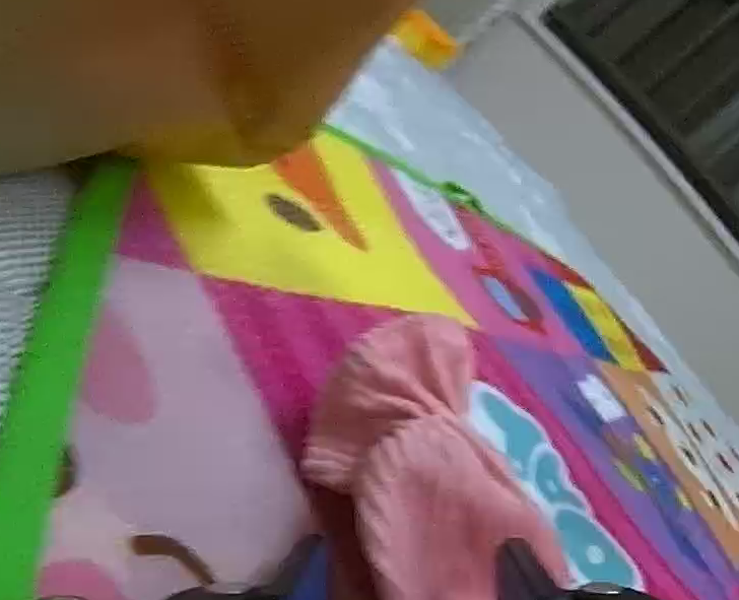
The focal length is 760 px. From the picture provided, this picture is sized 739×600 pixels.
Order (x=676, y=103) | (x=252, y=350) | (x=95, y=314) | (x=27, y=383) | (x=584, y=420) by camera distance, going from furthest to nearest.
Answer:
(x=676, y=103) > (x=584, y=420) > (x=252, y=350) > (x=95, y=314) > (x=27, y=383)

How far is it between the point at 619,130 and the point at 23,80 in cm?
206.6

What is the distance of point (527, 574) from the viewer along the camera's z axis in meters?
0.119

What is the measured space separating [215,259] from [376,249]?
0.431 feet

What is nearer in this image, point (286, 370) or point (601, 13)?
point (286, 370)

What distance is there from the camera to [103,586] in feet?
0.379

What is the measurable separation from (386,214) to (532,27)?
1899 millimetres

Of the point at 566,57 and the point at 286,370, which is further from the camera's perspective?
the point at 566,57

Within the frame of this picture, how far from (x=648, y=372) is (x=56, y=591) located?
0.685 metres

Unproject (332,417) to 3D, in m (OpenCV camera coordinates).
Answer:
(-0.010, 0.030, 0.193)

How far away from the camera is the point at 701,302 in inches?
76.95

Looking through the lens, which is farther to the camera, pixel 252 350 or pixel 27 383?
pixel 252 350

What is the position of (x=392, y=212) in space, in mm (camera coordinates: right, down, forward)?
(12, -47, 406)

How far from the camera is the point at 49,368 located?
0.143m

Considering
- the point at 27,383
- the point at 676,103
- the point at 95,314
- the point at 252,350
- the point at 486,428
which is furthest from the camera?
the point at 676,103

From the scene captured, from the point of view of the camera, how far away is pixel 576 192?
2.061m

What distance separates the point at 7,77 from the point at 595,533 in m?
0.274

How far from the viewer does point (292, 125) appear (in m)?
0.225

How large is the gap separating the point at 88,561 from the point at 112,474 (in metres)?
0.022

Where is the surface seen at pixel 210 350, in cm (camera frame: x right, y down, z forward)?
(-4.1, 1.3, 19.1)

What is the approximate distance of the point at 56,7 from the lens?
0.455ft

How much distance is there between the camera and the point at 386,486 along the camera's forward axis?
0.536ft

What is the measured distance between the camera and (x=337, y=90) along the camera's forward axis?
0.219 meters
